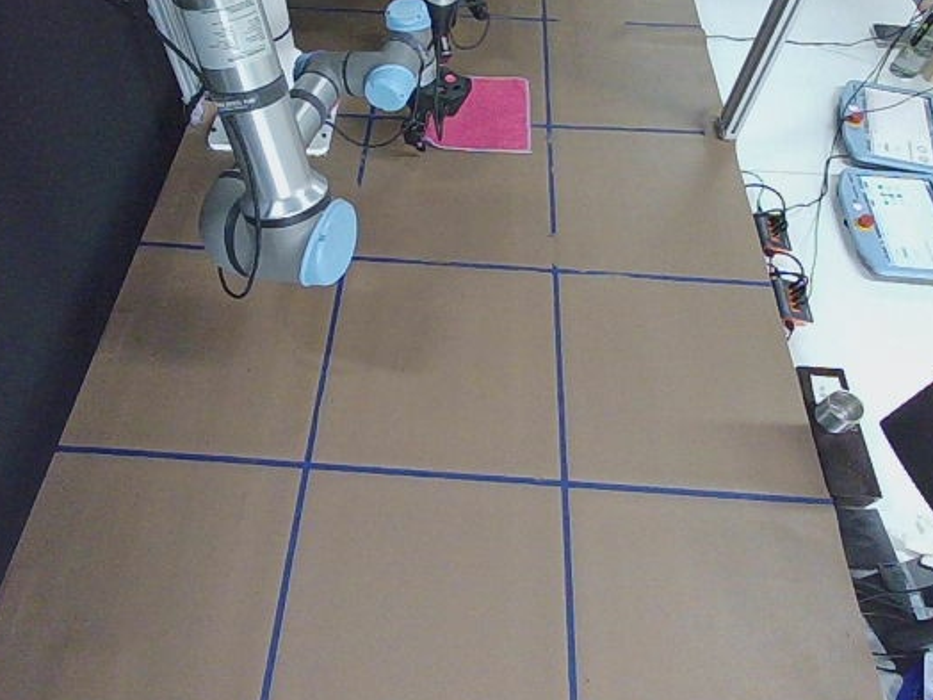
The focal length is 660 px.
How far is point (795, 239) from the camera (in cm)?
140.6
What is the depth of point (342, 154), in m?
1.41
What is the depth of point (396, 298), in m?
1.20
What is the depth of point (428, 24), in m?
1.13
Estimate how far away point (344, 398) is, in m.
1.09
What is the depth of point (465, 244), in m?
1.27
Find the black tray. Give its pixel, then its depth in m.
(844, 465), 1.061 m
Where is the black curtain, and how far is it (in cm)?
(25, 113), 101.7 cm
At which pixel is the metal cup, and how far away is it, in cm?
(841, 410), 109.4 cm
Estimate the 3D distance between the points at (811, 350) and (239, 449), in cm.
106.3
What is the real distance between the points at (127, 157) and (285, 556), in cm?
91.3
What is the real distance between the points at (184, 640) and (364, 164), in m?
0.92
